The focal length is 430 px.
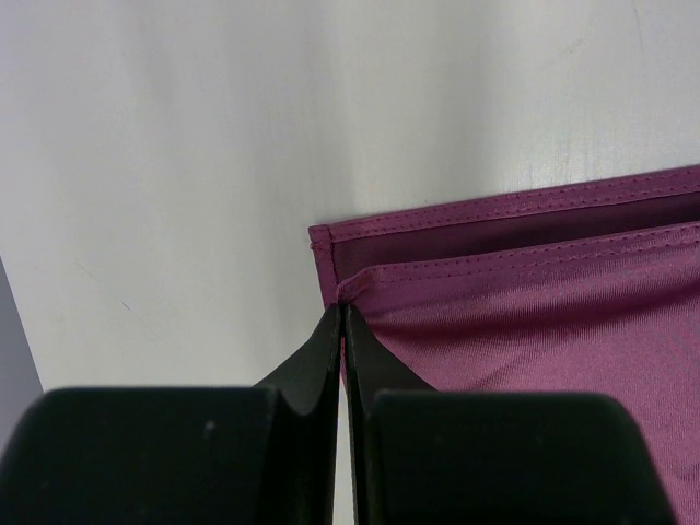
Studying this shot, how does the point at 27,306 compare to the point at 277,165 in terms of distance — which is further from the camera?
the point at 27,306

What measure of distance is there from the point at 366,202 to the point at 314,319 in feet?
0.18

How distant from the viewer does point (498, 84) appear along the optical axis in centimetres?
13.7

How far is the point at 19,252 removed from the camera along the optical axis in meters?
0.22

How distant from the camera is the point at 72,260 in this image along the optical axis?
0.696 ft

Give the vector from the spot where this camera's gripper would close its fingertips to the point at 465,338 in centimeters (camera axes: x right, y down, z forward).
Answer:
(4.6, 0.9, 1.2)

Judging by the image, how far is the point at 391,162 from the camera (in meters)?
0.15

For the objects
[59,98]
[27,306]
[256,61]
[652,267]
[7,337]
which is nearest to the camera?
[652,267]

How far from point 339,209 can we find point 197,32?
0.285 feet

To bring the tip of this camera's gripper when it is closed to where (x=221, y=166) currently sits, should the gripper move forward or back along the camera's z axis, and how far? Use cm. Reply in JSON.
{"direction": "forward", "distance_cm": 2.5}

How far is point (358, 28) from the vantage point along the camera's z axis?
0.14m

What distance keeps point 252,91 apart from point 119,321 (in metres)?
0.13

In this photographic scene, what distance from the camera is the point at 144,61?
0.17 m

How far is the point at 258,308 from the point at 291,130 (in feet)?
0.25

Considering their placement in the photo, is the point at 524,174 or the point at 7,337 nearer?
the point at 524,174

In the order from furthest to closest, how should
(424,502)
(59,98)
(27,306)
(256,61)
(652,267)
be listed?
(27,306) > (59,98) > (256,61) > (652,267) > (424,502)

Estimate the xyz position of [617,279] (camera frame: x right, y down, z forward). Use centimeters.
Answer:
(8.8, 0.5, 14.0)

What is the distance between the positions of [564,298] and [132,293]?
0.618ft

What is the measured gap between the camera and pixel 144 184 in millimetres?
187

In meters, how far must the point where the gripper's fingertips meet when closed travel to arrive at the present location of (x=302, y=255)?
0.04

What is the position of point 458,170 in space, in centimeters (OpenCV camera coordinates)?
(3.7, -3.3, 14.7)

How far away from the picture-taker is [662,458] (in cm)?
15.3

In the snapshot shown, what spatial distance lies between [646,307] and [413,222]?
0.08m

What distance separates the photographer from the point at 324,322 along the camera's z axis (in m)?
0.13

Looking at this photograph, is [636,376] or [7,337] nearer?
[636,376]

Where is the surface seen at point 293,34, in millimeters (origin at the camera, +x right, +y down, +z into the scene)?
(-20, -82, 152)

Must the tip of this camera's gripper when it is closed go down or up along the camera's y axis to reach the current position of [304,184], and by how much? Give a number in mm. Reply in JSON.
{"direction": "up", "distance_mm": 49}
